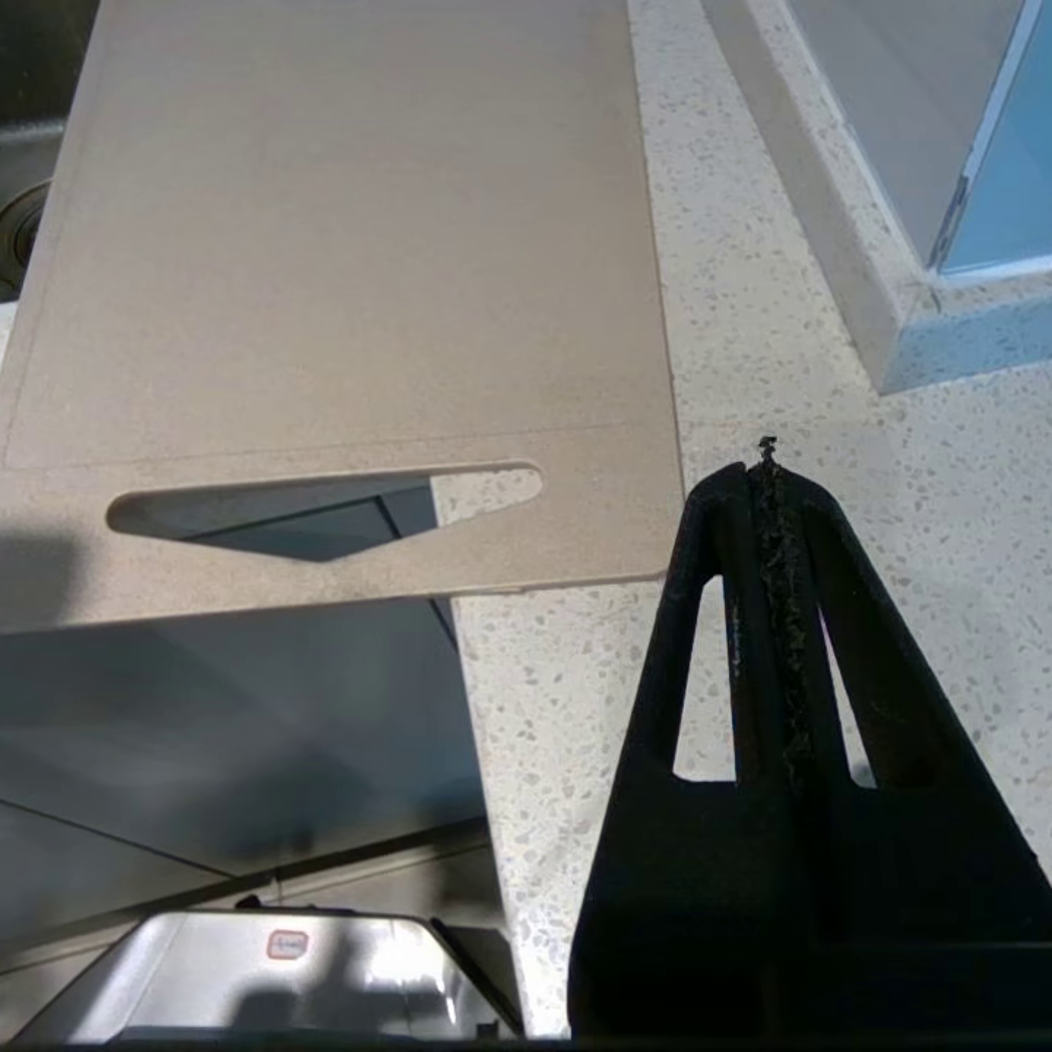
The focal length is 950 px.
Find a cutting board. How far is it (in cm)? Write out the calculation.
Pixel: (345, 294)
Opposite edges: (15, 320), (656, 268)
Size in pixels = √((656 - 15)² + (320 - 268)²) = 643 px
True size ≈ 25.1 cm
Depth = focal length × true size / size in pixels = 950 × 25.1 / 643 = 37.1 cm
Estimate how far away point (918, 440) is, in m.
0.357
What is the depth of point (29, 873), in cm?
72.5
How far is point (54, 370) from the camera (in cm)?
35.2
